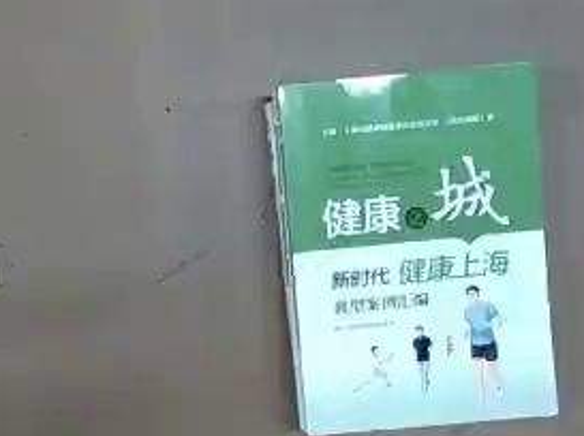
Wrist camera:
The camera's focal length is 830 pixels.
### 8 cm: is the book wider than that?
Yes

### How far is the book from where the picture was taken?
Looks like 55.6 cm.

